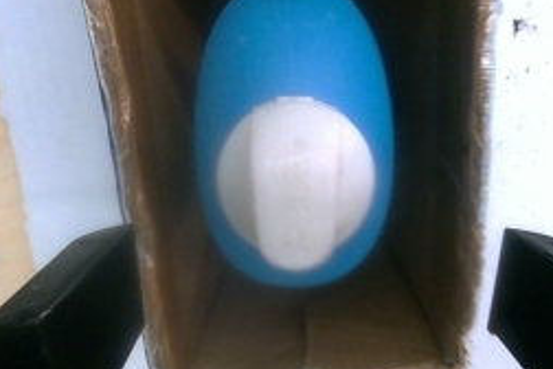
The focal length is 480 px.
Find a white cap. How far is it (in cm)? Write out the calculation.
Location: (297, 174)
Opposite edges: (239, 122), (351, 234)
Size in pixels = sqrt((351 - 239)^2 + (234 - 122)^2) = 158 px
Actual size: about 3.2 cm
Depth = focal length * actual size / size in pixels = 480 * 3.2 / 158 = 9.7 cm
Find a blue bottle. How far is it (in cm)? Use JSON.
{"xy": [295, 110], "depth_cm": 9.2}
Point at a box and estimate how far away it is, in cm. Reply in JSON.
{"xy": [242, 334], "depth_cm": 17.3}
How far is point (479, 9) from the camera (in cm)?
11.3
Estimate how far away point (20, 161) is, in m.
0.30
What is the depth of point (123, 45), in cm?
12.6
